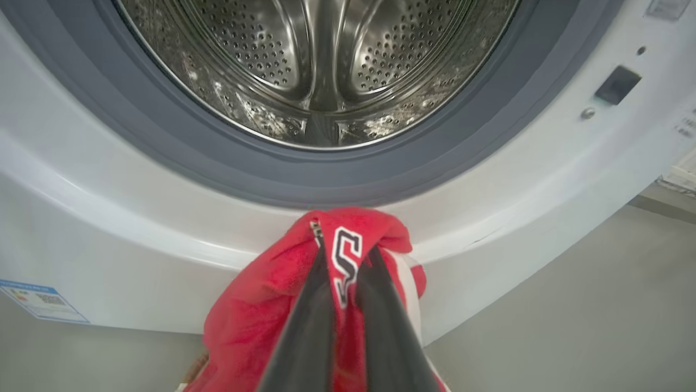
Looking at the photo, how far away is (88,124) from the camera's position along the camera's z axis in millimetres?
159

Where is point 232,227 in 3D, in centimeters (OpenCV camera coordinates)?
(-10.4, 3.3, 23.5)

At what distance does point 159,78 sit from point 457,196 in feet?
0.848

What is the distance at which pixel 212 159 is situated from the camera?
188 millimetres

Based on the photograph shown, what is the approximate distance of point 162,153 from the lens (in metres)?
0.175

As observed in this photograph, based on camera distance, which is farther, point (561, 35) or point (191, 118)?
point (191, 118)

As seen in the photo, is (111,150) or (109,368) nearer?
(111,150)

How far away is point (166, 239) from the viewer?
22.5 centimetres

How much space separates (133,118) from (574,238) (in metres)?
0.370

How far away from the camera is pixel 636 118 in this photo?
17.0 centimetres

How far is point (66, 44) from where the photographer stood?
12.8 cm

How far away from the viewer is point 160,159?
0.589 feet

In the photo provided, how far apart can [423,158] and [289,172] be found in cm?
11.0

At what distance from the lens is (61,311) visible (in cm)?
30.9

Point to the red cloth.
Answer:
[255, 321]

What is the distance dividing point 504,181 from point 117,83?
279mm

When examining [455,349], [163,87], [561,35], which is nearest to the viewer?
[561,35]

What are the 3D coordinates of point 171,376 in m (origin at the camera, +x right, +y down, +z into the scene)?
(-0.231, 0.240, 0.328)
